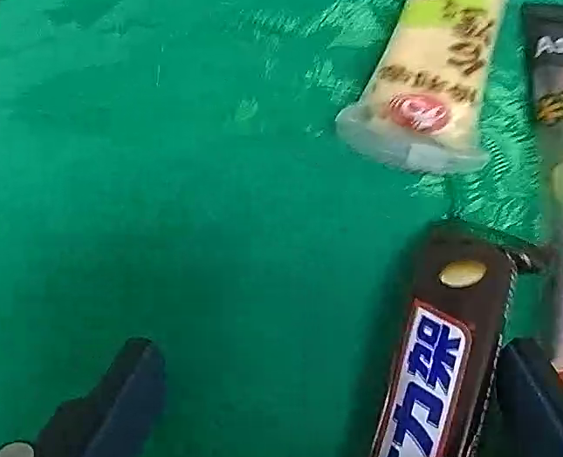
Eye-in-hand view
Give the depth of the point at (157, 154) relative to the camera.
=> 0.158 metres
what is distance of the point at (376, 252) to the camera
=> 0.140 metres
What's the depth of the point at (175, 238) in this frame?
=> 0.146 metres
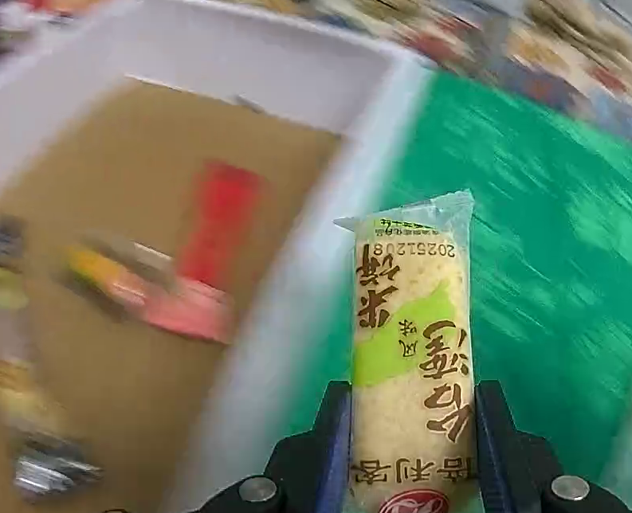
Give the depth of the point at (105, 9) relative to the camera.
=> 0.416 metres
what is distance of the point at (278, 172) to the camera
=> 0.423 metres
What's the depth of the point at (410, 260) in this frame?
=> 0.136 metres
